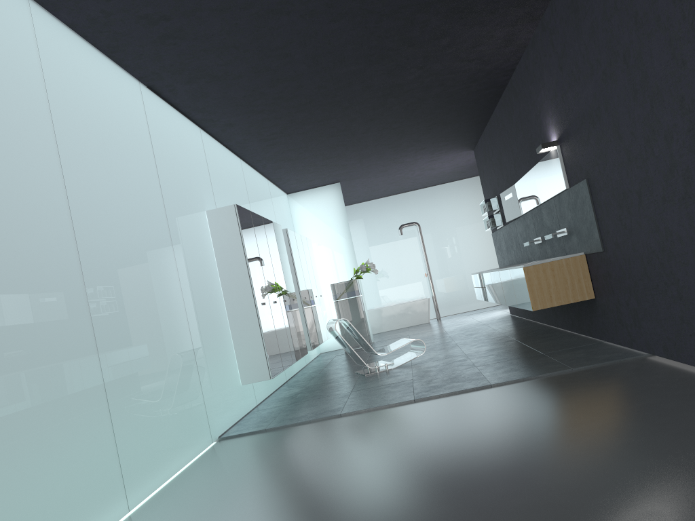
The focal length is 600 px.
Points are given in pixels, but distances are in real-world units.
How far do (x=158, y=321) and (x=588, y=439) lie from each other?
3.66 metres

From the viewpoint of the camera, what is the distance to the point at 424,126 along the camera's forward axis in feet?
34.6

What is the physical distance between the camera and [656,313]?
542cm

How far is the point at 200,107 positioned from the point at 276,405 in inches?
150

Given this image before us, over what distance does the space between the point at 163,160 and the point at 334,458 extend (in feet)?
12.2

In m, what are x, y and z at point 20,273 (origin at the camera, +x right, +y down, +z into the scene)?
(-1.96, 0.00, 3.60)

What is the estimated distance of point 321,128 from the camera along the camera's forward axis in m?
9.32

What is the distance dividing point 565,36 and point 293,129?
4.20 m

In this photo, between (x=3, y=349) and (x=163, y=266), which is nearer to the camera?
(x=3, y=349)

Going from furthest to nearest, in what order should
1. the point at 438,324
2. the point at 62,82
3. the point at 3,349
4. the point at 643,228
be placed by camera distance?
the point at 438,324
the point at 643,228
the point at 62,82
the point at 3,349

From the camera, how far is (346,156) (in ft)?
37.8

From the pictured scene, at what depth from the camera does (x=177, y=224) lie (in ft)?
21.1

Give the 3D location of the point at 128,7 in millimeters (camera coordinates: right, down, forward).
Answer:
(-1754, -2131, 4821)

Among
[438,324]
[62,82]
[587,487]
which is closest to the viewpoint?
[587,487]

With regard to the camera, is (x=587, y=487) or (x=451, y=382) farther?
(x=451, y=382)

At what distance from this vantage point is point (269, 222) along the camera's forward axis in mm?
9295

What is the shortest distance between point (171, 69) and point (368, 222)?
1181cm

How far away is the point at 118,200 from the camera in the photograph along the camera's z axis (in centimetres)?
513

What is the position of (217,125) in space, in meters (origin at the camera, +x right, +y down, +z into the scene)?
(-1.75, -2.00, 8.12)

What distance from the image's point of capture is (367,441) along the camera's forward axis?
484 centimetres

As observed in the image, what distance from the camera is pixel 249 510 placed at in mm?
3751

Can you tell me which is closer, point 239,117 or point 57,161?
point 57,161

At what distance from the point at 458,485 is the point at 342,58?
16.4 feet
